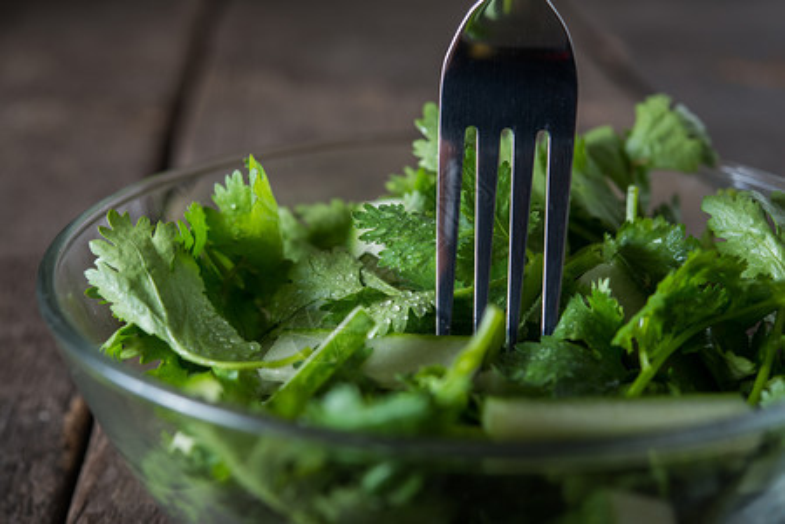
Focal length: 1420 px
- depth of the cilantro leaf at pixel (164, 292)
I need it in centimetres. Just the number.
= 27.6
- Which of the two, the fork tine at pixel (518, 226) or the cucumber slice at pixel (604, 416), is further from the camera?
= fork tine
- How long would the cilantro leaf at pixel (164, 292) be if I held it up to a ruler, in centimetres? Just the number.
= 4.0
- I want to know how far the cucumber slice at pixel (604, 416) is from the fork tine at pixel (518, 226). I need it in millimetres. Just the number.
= 54
